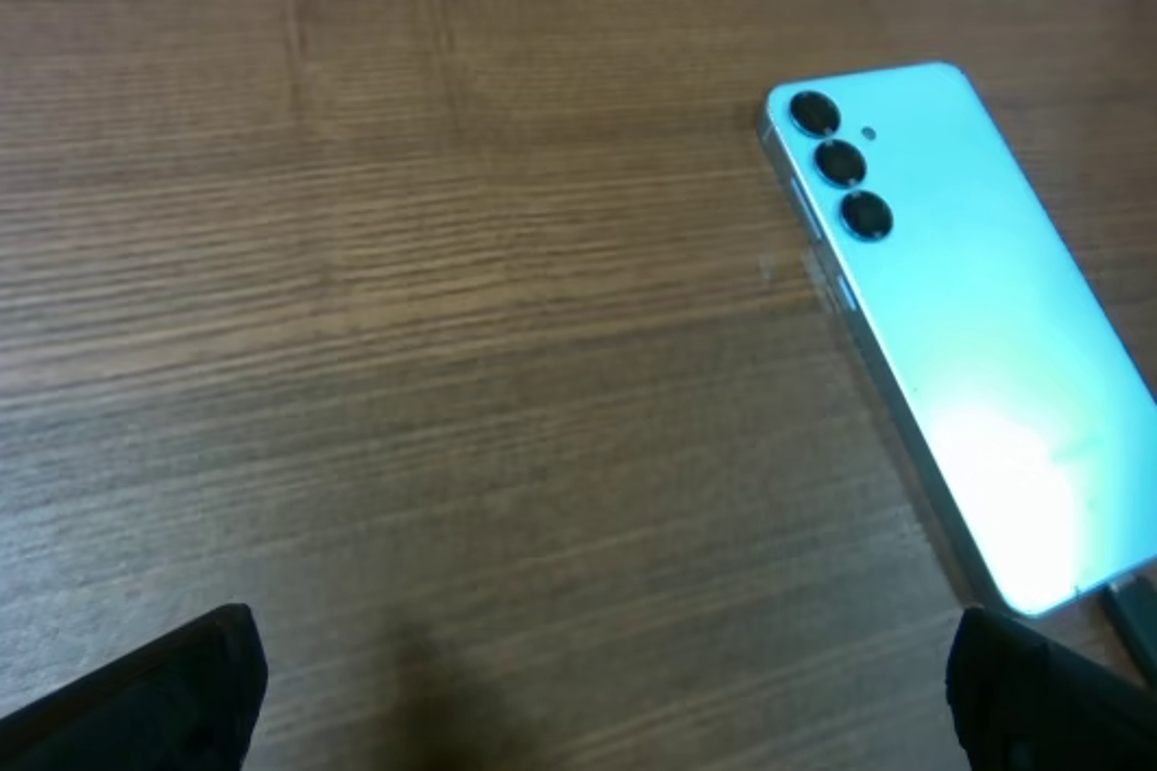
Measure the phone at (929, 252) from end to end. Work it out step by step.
Real size ≈ 14.6 cm
Endpoints: (829, 76), (1114, 576)
Apparent size = √((1114 − 829)² + (576 − 76)²) = 576 px
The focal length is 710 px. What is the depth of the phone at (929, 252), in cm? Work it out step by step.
Depth = focal length × real size ÷ apparent size = 710 × 14.6 ÷ 576 = 18.0 cm
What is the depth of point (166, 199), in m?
0.15
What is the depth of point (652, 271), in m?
0.17
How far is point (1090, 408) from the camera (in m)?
0.18
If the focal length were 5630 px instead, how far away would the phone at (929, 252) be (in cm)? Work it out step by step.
Depth = focal length × real size ÷ apparent size = 5630 × 14.6 ÷ 576 = 142.7 cm
